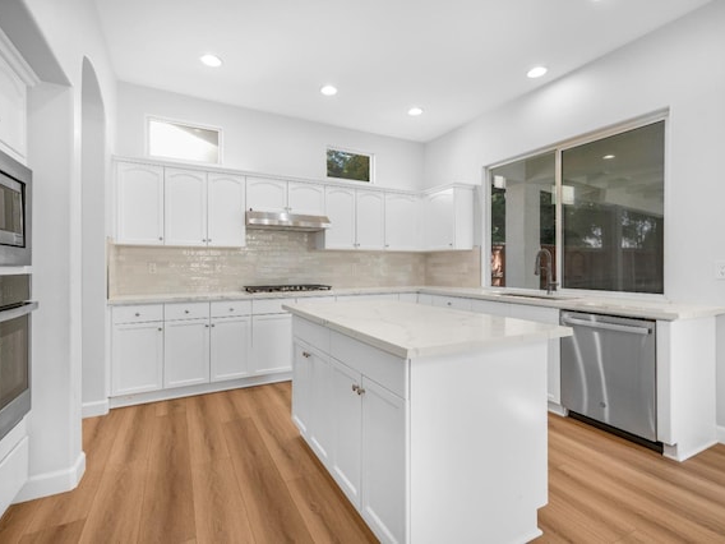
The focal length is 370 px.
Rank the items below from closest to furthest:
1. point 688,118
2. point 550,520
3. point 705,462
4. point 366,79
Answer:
1. point 550,520
2. point 705,462
3. point 688,118
4. point 366,79

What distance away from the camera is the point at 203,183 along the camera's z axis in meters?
3.68

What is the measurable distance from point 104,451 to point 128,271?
1.81m

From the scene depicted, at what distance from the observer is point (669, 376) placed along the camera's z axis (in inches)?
93.2

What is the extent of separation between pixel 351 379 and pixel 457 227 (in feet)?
10.8

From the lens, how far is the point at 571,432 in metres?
2.73

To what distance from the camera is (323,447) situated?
6.77 feet

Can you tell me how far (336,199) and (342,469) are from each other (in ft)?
10.6

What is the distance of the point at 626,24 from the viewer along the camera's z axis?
2864 millimetres

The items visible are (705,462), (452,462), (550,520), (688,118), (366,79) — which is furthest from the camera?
(366,79)

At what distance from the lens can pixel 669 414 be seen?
2.35 meters

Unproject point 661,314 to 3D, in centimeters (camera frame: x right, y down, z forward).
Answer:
(186, 27, 237)

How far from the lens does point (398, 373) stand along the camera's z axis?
1.37 m

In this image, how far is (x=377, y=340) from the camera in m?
1.43

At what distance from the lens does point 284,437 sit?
2567 mm

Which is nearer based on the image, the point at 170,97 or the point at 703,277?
the point at 703,277

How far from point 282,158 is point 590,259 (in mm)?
3466

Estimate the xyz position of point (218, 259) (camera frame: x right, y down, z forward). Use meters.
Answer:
(-1.59, -0.13, 4.03)

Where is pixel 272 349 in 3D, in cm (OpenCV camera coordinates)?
(-92, 78, 372)

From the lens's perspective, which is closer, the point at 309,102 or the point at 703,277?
the point at 703,277

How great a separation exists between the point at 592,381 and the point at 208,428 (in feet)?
9.36

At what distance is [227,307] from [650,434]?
339 cm
